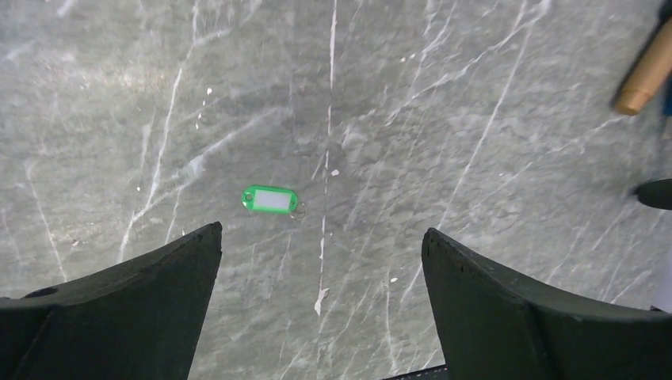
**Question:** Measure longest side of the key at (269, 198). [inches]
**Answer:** 2.0 in

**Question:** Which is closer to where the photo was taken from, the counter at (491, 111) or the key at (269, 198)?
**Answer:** the key

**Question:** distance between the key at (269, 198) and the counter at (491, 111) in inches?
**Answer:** 9.9 in

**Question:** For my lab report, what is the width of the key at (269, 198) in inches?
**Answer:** 0.9 in

